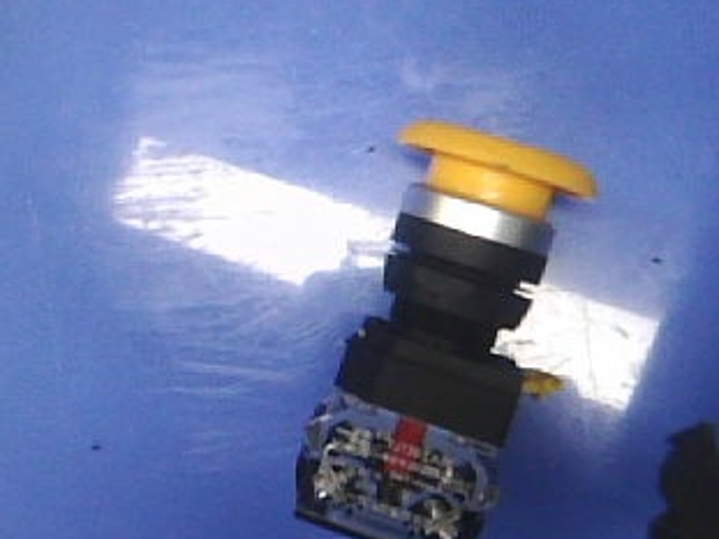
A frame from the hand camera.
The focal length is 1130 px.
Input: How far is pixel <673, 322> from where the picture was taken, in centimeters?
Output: Approximately 23.1 centimeters
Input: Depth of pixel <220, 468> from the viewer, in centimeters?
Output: Approximately 23.4 centimeters
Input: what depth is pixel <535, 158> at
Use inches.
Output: Approximately 7.9 inches
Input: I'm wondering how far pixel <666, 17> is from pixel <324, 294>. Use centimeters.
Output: Approximately 8.8 centimeters
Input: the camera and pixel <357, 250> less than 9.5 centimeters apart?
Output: Nope
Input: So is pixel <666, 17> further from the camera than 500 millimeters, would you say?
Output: Nope
